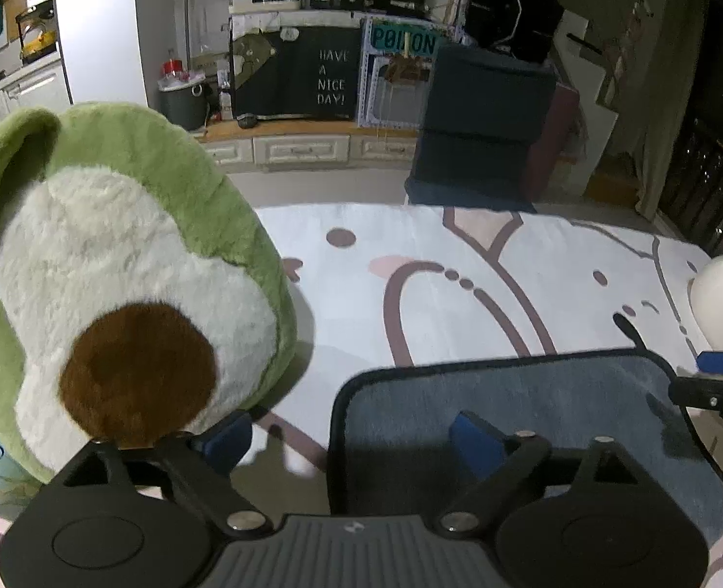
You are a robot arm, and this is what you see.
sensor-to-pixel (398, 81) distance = 149cm.
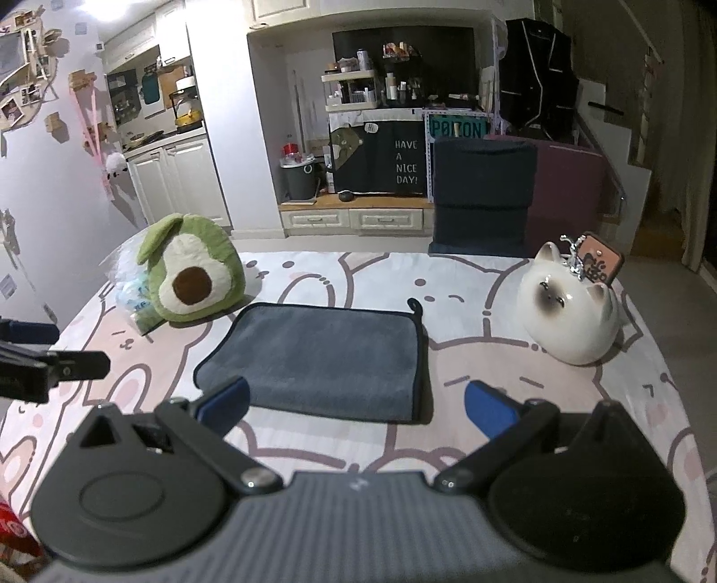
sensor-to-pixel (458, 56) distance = 166cm.
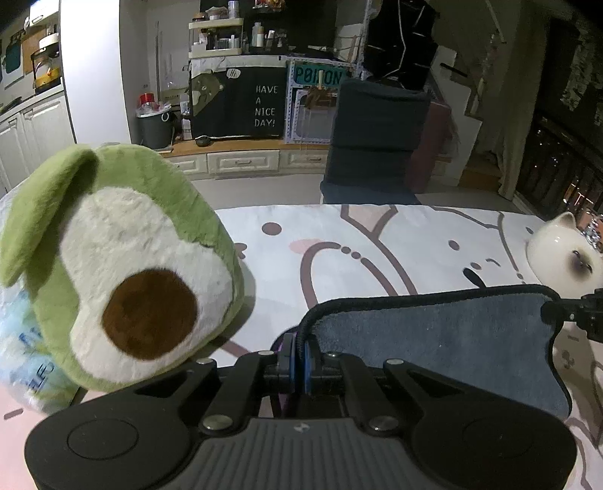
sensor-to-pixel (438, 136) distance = 155cm.
